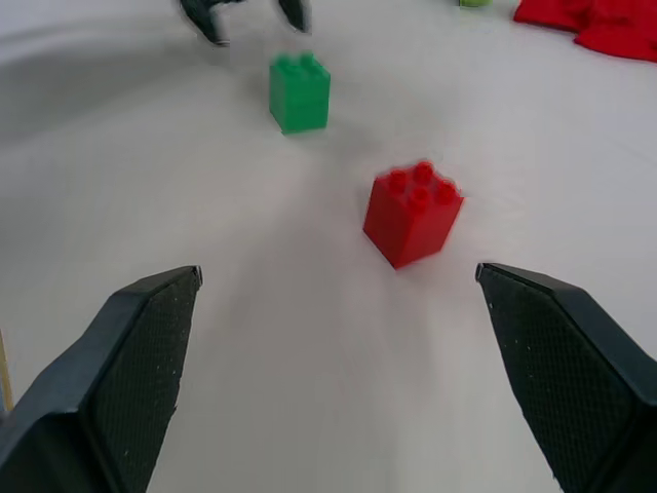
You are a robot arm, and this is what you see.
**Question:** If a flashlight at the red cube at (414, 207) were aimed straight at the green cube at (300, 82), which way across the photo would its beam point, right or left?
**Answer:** left

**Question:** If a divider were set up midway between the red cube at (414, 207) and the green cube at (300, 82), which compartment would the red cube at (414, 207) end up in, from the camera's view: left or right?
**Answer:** right

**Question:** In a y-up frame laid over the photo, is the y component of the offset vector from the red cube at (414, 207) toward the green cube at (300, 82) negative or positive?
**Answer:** positive

